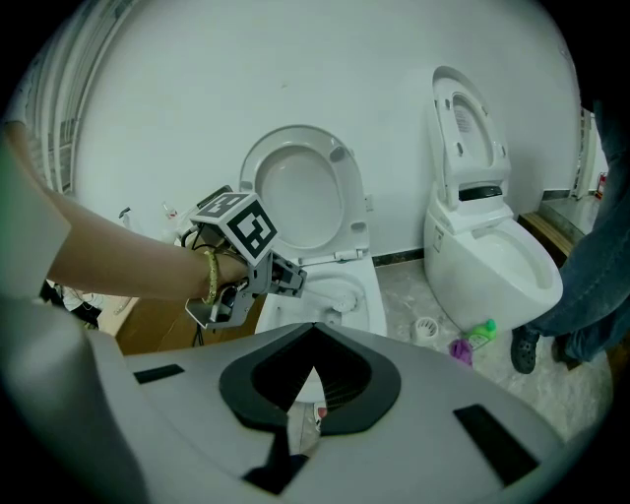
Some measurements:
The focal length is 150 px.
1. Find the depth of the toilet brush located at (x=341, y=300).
541 millimetres
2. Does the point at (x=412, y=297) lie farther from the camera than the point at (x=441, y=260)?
yes
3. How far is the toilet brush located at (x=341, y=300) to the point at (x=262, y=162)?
520 millimetres
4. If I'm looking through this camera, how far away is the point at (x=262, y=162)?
353 millimetres
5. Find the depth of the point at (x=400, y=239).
783 millimetres
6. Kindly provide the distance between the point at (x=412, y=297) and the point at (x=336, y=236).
597 millimetres
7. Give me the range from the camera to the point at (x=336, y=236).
441 millimetres
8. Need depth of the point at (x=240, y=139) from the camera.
527 millimetres
